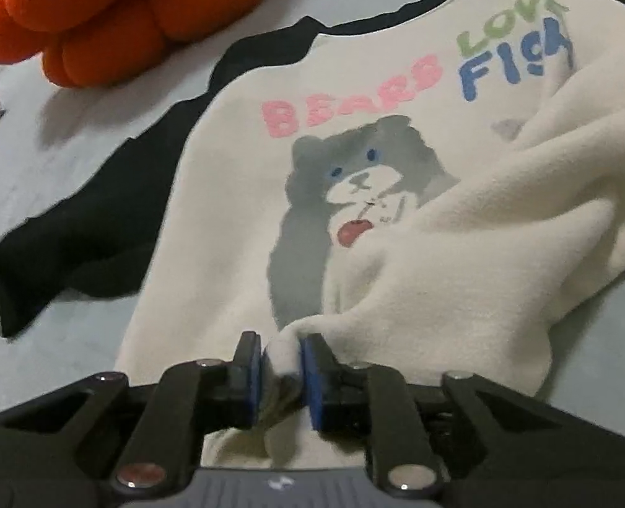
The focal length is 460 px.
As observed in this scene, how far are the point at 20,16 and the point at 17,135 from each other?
0.260m

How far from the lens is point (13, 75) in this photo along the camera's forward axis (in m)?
0.868

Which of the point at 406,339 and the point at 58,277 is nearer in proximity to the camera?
the point at 406,339

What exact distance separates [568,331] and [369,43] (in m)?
0.226

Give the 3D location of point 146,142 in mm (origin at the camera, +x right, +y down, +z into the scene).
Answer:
(-118, -80, 308)

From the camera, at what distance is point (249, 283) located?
20.2 cm

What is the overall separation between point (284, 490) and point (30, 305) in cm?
27.2

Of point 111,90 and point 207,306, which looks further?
point 111,90

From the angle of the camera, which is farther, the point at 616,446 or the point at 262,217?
the point at 262,217

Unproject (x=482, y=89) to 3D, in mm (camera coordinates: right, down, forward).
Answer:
(82, -77, 200)

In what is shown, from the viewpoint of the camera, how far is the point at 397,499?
0.055 metres

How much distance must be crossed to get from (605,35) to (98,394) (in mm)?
238

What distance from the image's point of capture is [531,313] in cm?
11.4

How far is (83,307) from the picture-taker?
0.247 meters

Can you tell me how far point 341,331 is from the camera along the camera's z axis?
0.123m

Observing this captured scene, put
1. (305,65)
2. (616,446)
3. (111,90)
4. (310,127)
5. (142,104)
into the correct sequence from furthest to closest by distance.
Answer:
1. (111,90)
2. (142,104)
3. (305,65)
4. (310,127)
5. (616,446)

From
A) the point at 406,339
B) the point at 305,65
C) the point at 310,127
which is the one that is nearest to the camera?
the point at 406,339

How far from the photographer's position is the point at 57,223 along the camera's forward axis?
249 millimetres

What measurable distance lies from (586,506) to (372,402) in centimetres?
4.4

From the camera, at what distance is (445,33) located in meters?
0.237

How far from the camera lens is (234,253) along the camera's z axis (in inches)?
8.38

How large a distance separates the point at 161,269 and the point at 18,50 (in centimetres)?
34.5

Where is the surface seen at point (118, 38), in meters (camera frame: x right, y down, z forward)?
(-0.194, -0.217, 0.400)
